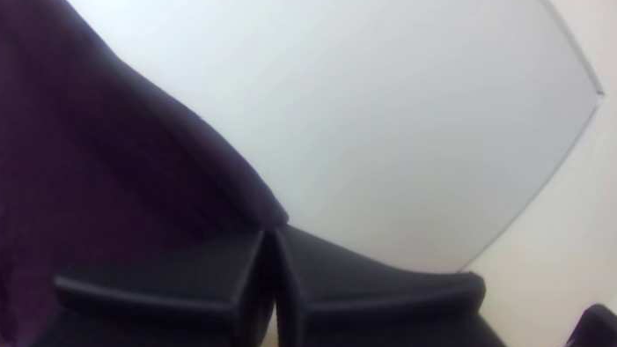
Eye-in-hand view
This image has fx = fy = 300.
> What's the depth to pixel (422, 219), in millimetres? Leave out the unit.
680
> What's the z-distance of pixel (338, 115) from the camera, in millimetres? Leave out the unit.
647
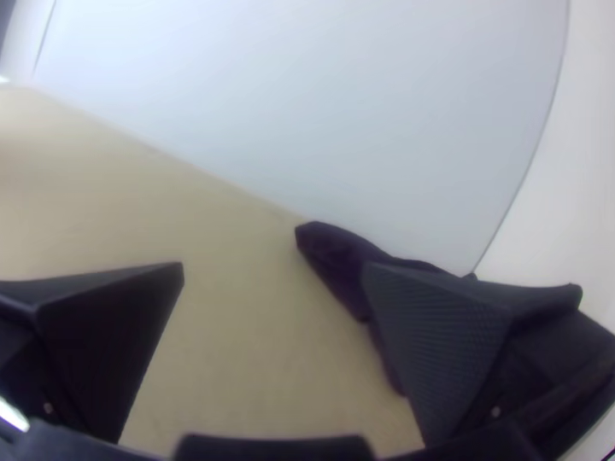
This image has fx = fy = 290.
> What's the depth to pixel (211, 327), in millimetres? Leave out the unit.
242
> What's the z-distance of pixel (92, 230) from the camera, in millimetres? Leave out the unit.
260
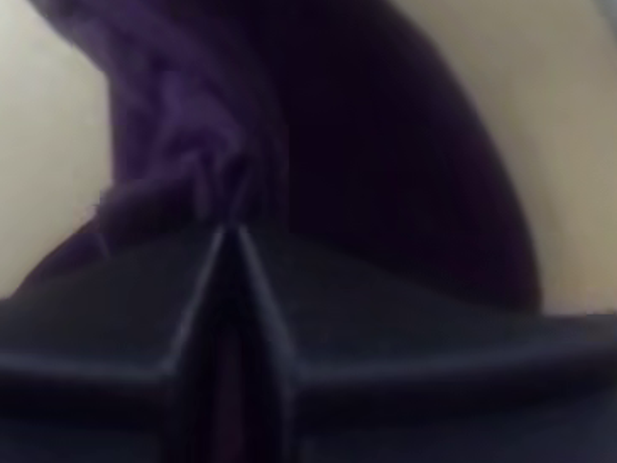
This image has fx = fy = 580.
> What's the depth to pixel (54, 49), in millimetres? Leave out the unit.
287
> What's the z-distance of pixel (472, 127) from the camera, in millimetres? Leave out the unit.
333
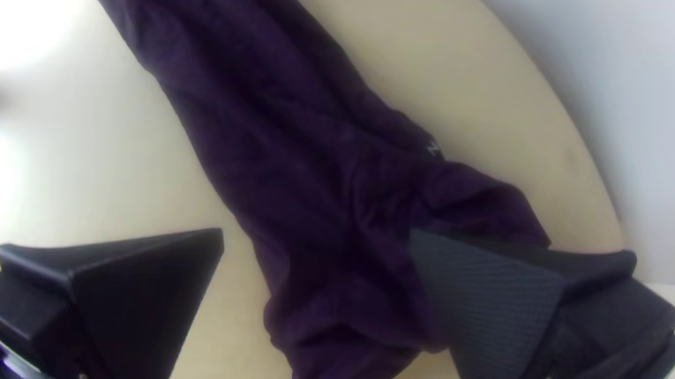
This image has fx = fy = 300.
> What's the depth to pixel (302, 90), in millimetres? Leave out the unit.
208
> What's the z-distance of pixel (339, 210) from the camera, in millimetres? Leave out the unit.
207
